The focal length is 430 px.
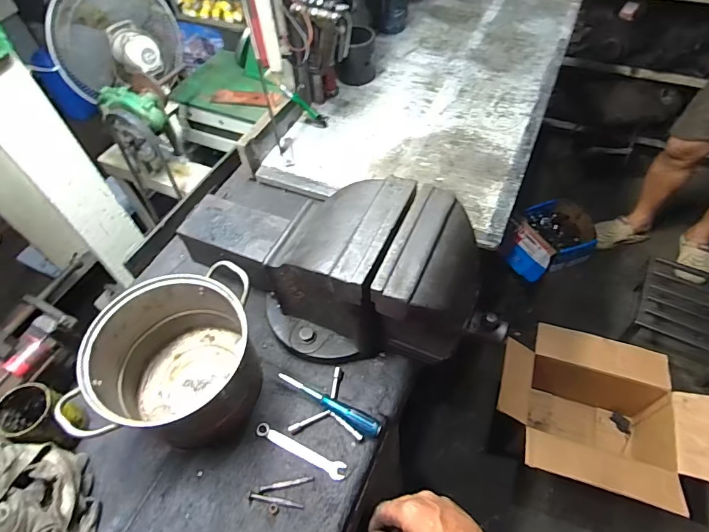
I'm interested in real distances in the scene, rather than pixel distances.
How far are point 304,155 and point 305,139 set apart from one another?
0.209 feet

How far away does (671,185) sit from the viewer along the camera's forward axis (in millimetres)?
1721

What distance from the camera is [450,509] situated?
1.427 feet

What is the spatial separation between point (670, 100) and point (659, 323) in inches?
48.28

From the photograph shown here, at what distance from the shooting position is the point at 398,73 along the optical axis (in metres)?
1.244

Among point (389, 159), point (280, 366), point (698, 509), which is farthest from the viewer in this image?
point (698, 509)

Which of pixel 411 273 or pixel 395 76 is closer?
pixel 411 273

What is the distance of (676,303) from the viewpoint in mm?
1657

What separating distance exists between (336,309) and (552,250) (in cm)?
139.9

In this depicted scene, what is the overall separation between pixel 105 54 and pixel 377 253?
4.649 ft

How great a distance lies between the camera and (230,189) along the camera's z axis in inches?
40.81

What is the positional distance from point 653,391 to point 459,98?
1.070m

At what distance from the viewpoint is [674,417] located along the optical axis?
123.5cm

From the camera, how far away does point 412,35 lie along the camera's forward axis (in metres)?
1.367

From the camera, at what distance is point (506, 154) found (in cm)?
101.4

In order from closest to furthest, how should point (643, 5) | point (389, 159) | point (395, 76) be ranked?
point (389, 159), point (395, 76), point (643, 5)

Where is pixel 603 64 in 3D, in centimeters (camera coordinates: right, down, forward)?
(122.6, -99.1, 209.1)

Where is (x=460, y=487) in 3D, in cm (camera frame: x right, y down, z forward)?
(34.8, 72.7, 139.8)

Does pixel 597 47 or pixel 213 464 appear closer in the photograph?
pixel 213 464

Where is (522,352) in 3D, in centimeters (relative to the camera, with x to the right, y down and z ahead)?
(50.5, 26.1, 127.8)

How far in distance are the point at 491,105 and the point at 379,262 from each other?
2.655 feet

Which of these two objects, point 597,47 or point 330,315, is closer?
point 330,315

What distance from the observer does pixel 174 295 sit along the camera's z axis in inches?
28.86
